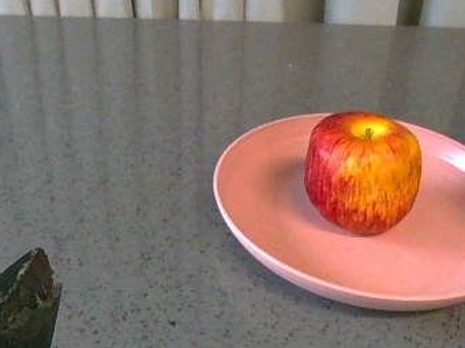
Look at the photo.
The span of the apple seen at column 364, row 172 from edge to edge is 6.6 centimetres.
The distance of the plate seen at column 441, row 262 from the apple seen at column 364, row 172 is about 7.4 centimetres.
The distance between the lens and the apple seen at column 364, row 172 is 30.4 centimetres.
